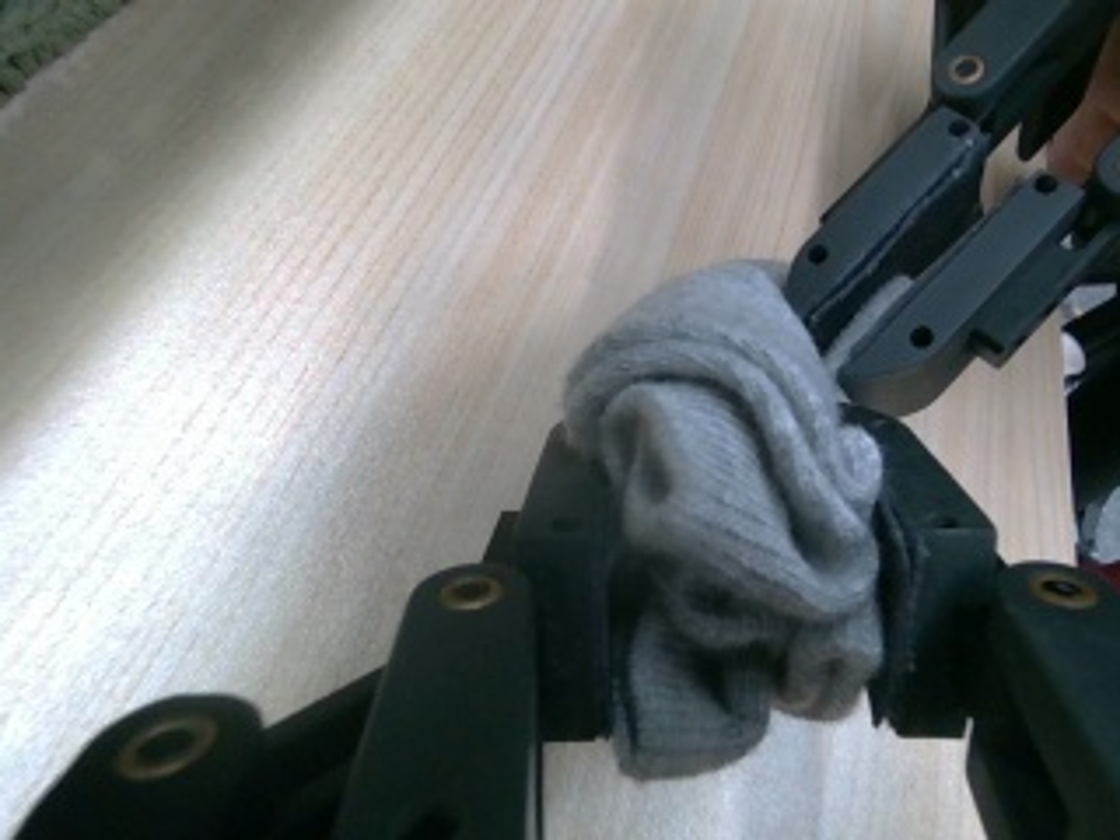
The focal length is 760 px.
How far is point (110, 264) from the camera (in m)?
0.098
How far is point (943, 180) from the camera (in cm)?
10.9
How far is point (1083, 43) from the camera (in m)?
0.122
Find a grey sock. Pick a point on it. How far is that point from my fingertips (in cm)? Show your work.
Where the fingertips would meet: at (717, 470), depth ≈ 11.4 cm
Grey sock: at (705, 397), depth ≈ 7.6 cm
Ahead = object depth − fingertip depth = 7.6 − 11.4 = -3.8 cm
Right of the fingertips ≈ -0.4 cm
Down from the fingertips ≈ -1.0 cm
Distance = √(ahead² + right² + down²) = √((-3.8)² + (-0.4)² + (-1.0)²) = 3.9 cm
